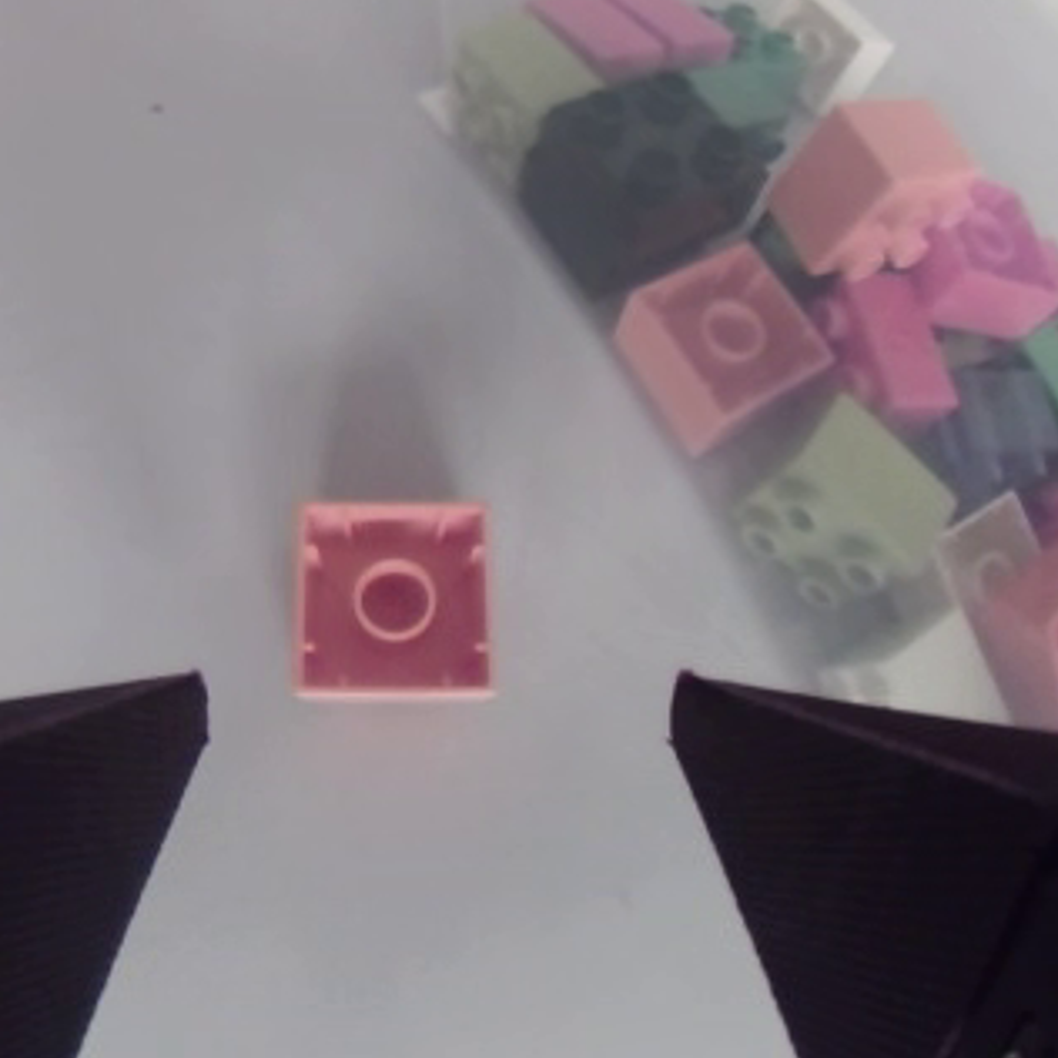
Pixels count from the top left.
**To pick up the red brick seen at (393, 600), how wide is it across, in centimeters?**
3.1

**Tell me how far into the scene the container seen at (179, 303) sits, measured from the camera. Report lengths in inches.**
6.3

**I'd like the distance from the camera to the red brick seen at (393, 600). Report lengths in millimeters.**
123

